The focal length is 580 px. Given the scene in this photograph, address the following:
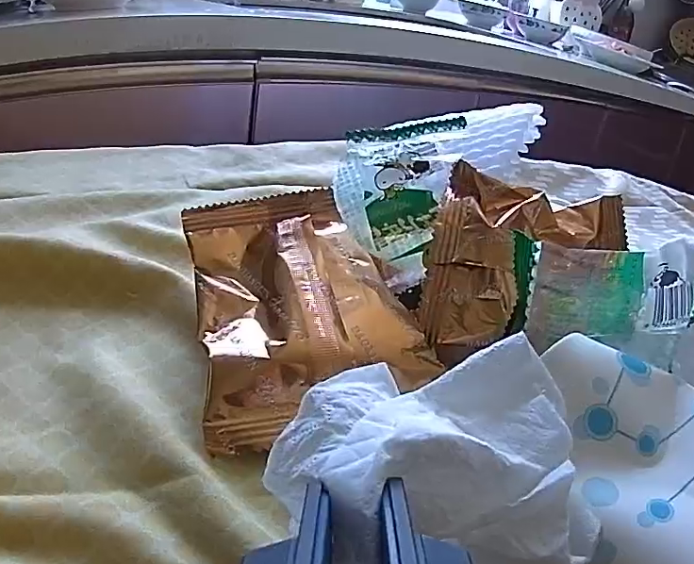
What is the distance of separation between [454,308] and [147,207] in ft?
0.634

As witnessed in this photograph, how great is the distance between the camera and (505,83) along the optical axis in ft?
2.696

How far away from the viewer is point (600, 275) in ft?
0.554

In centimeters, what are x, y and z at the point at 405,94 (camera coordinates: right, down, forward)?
(7.7, -25.0, 74.3)

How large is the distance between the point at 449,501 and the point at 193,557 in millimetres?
68

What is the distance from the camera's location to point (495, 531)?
112 mm

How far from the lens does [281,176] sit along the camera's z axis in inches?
14.75

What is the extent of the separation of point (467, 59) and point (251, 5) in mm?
465

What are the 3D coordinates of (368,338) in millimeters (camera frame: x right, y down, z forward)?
(7, 18, 185)

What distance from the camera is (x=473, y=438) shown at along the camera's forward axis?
0.383 feet

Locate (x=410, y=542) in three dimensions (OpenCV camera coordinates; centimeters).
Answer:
(1.1, 4.3, 9.0)

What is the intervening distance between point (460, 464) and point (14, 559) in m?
0.117

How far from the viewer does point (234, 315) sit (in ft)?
0.634

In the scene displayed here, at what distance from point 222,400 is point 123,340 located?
0.206ft

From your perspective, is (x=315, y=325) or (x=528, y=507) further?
(x=315, y=325)

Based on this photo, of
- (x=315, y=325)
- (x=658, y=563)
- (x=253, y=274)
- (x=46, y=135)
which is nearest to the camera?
(x=658, y=563)

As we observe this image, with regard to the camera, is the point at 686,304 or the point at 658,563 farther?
the point at 686,304

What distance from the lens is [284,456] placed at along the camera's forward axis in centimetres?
12.7

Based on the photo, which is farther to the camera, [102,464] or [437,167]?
[437,167]

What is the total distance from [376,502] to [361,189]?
0.431 feet

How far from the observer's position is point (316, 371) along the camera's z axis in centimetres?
17.8

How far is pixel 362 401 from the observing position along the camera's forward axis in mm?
134

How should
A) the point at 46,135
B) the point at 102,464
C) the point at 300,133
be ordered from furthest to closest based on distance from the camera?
the point at 300,133 > the point at 46,135 > the point at 102,464
